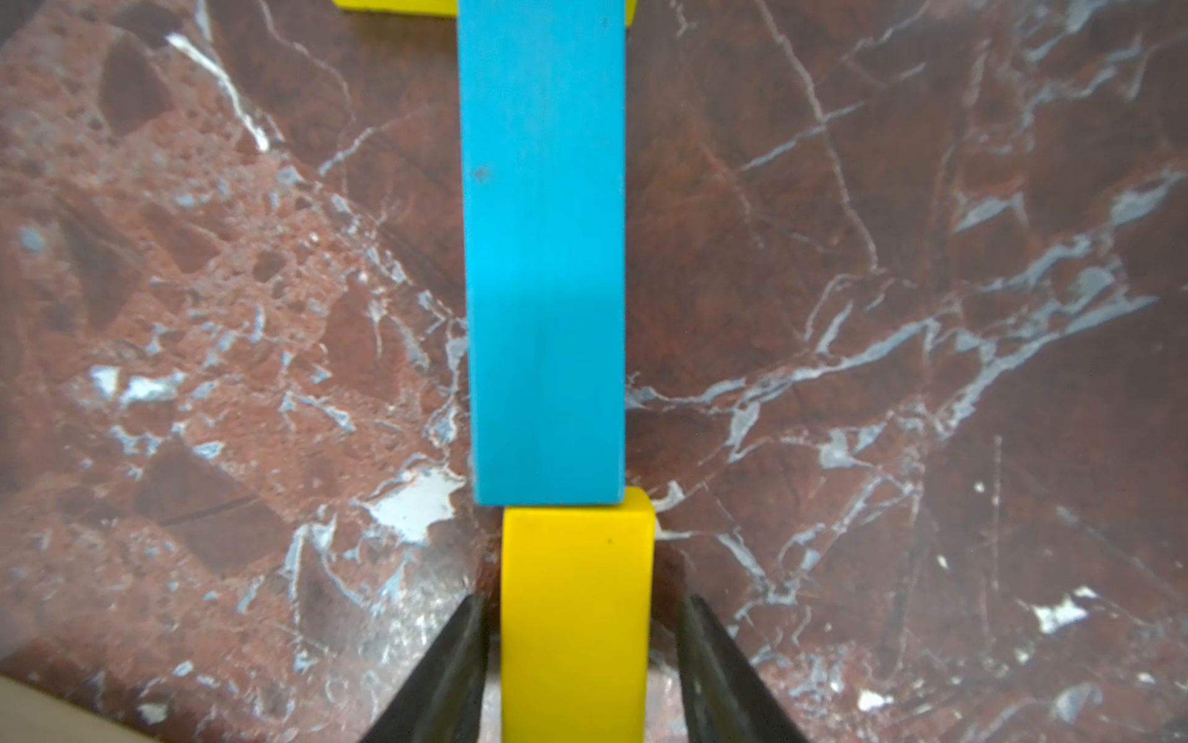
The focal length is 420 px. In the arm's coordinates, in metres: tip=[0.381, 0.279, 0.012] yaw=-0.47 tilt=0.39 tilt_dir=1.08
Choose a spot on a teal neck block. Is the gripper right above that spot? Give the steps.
Teal neck block: at (544, 258)
Where the gripper would land: (584, 611)
Error right in the picture ≈ -0.008 m
Error up in the picture ≈ 0.071 m
Picture right, in the arm's axes = (cos(yaw), sin(yaw)) = (cos(-0.47), sin(-0.47)) = (0.892, -0.453)
Picture up, in the arm's axes = (-sin(yaw), cos(yaw)) = (0.453, 0.892)
Move = error right · picture right + error up · picture up = -0.008 · (0.892, -0.453) + 0.071 · (0.453, 0.892) = (0.025, 0.067) m
New position = tip + move = (0.381, 0.279) + (0.025, 0.067) = (0.406, 0.346) m
Distance to move = √(0.025² + 0.067²) = 0.072 m
Lined up (within 0.02 m)? 0.072 ≥ 0.02, so no
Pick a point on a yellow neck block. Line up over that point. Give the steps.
Yellow neck block: at (576, 552)
Where the gripper would land: (584, 611)
Error right in the picture ≈ -0.001 m
Error up in the picture ≈ 0.018 m
Picture right, in the arm's axes = (cos(yaw), sin(yaw)) = (cos(-0.47), sin(-0.47)) = (0.892, -0.453)
Picture up, in the arm's axes = (-sin(yaw), cos(yaw)) = (0.453, 0.892)
Move = error right · picture right + error up · picture up = -0.001 · (0.892, -0.453) + 0.018 · (0.453, 0.892) = (0.007, 0.017) m
New position = tip + move = (0.381, 0.279) + (0.007, 0.017) = (0.388, 0.296) m
Distance to move = √(0.007² + 0.017²) = 0.018 m
Already lined up (within 0.02 m)? 0.018 < 0.02, so yes
